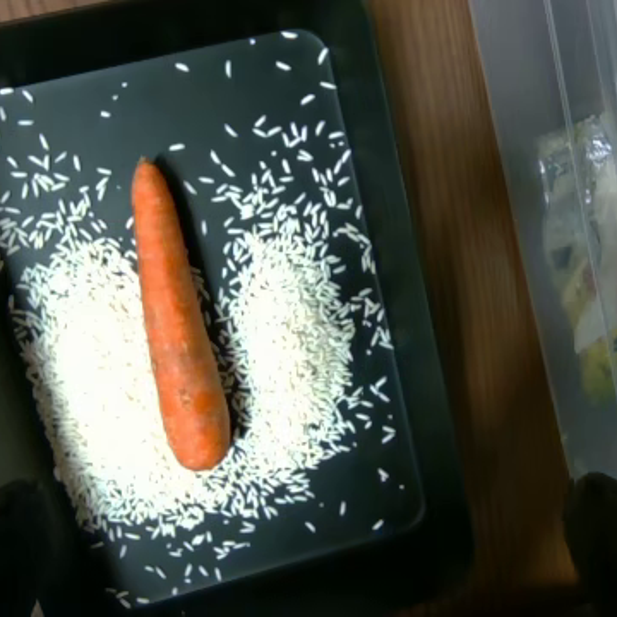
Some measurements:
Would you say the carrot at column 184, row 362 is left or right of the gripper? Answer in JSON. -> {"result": "left"}
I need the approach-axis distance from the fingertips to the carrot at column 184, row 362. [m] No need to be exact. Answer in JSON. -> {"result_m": 0.13}
